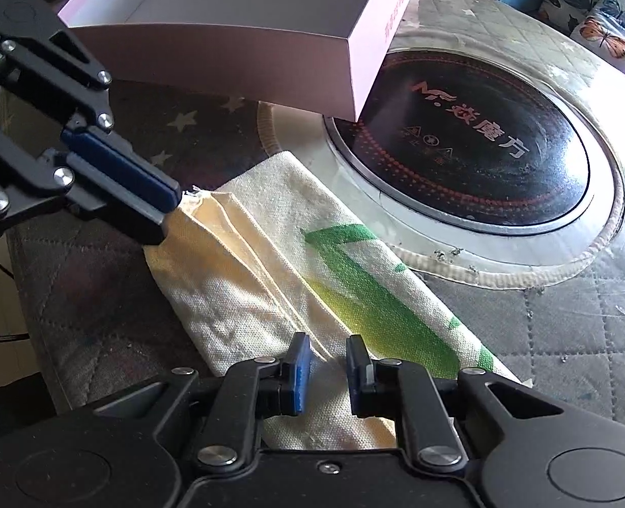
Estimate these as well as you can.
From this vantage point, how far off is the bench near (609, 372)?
15.8 cm
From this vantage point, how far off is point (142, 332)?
18.2 cm
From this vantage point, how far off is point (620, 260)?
19.8 cm
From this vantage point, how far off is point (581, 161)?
25.4 cm
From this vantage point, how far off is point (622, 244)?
20.5 cm
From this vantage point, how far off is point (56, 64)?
12.8 cm
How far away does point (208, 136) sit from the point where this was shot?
26.3 cm
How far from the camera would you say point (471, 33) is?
37.0 cm
